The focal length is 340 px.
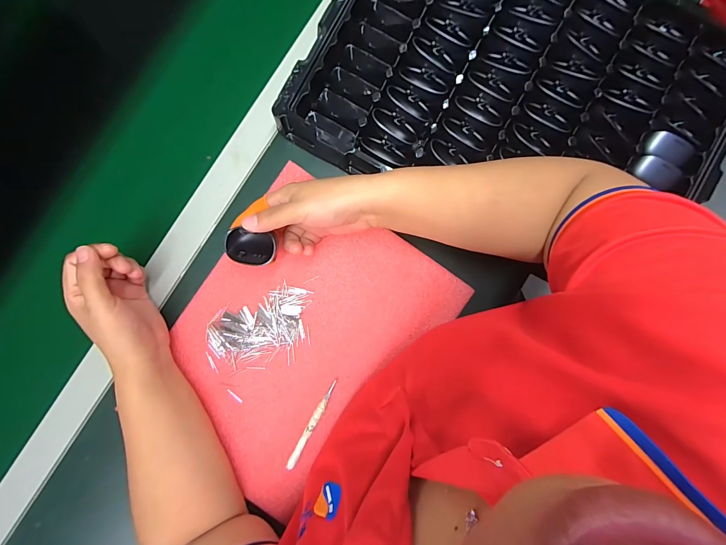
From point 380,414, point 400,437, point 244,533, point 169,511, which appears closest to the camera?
point 400,437

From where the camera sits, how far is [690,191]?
1.247 ft

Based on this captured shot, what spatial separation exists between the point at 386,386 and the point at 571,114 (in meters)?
0.362

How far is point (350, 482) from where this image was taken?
0.872 ft

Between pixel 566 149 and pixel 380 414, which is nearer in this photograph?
pixel 380 414

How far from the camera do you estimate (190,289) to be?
0.396 meters

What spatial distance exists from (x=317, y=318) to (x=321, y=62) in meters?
0.284

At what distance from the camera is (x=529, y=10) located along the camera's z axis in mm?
392

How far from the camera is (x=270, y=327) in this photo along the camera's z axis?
1.282ft

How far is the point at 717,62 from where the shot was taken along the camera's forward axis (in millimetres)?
381

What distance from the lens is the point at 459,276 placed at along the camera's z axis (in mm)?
402

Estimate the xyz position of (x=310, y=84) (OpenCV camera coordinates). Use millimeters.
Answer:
(-57, -206, 371)

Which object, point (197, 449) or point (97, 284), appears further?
point (197, 449)

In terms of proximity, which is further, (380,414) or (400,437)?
(380,414)

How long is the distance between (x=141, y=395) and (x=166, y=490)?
0.315 feet

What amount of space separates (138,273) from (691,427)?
16.68 inches

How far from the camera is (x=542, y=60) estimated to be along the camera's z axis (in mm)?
377

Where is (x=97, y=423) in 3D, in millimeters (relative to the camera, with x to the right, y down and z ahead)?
(-322, 183, 410)

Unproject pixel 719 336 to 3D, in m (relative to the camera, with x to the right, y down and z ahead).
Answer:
(0.151, 0.027, 0.144)

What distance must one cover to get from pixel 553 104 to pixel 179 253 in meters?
0.469

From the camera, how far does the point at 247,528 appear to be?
0.371 m

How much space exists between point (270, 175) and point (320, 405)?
27.5 centimetres

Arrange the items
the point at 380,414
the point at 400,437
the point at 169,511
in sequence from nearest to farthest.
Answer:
1. the point at 400,437
2. the point at 380,414
3. the point at 169,511
